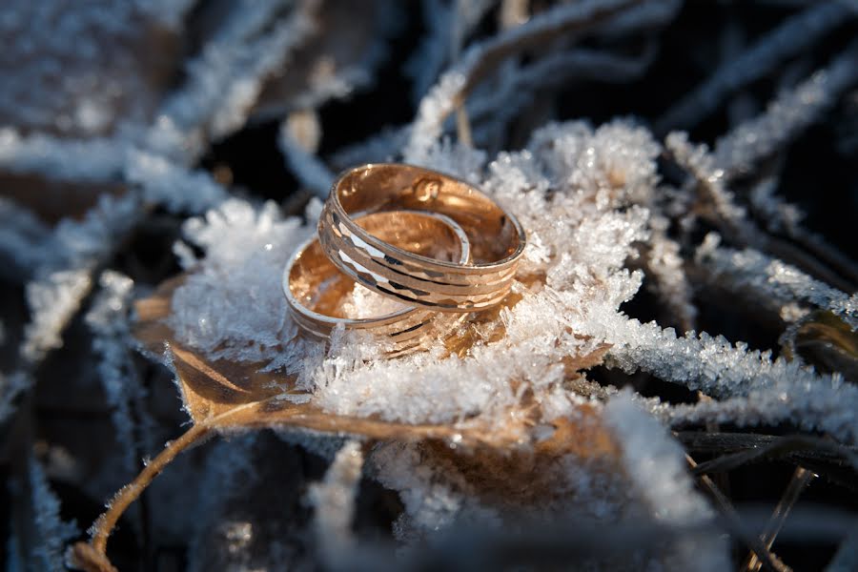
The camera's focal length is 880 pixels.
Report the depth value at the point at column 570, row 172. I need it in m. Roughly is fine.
Around 0.09 metres.
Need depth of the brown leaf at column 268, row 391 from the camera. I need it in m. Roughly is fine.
Around 0.08 metres.
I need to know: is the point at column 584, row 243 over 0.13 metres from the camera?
No.
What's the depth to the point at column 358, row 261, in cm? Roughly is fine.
Around 8 centimetres.
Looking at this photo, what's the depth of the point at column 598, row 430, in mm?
Around 70 millimetres.
